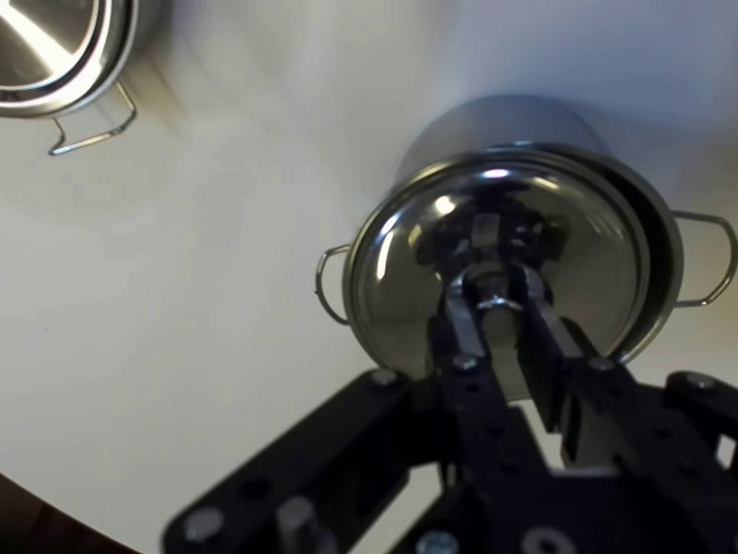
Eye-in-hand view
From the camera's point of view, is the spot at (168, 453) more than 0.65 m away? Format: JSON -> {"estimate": false}
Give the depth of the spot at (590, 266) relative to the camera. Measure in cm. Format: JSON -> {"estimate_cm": 17.1}
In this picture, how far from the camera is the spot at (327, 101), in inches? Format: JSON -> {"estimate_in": 8.8}
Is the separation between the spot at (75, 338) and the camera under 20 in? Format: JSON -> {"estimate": true}
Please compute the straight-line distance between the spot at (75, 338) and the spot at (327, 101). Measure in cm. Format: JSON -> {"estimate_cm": 19.5}
